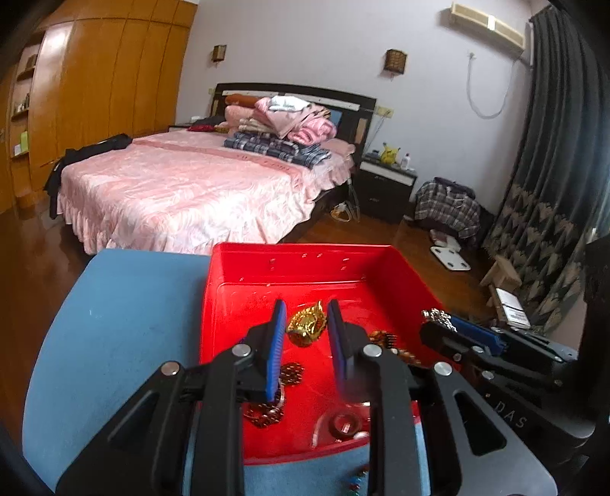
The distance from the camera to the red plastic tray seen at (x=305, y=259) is 1.0 feet.
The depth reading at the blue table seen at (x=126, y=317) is 0.7 feet.
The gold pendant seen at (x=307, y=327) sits 0.4 feet from the camera.
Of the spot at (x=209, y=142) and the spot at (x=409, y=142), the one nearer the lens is the spot at (x=209, y=142).
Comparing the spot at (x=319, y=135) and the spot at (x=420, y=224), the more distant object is the spot at (x=420, y=224).
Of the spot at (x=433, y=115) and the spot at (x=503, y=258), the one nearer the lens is the spot at (x=503, y=258).
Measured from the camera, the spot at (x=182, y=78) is 7.7 feet away.
